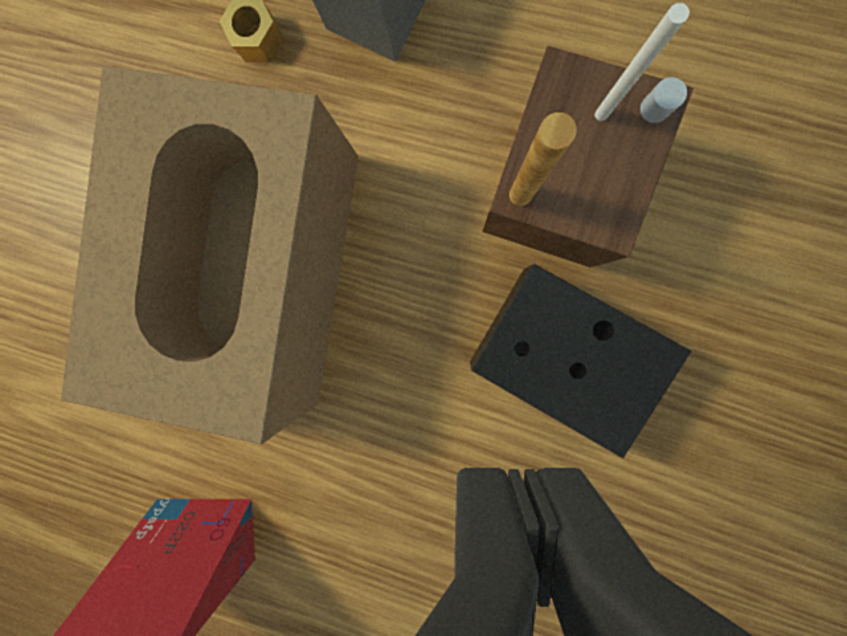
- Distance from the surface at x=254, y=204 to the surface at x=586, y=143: 16 cm
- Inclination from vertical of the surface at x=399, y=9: 0°
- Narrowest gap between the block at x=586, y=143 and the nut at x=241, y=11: 14 cm
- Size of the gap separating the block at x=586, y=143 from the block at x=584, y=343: 1 cm
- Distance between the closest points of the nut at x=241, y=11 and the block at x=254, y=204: 4 cm
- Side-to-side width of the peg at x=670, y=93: 1 cm
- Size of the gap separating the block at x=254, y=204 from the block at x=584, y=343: 8 cm
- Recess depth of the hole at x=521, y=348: 1 cm
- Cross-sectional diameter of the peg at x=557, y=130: 1 cm
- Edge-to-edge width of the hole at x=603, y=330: 1 cm
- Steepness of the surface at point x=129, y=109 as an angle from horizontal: 0°
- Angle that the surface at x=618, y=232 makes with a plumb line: 90°
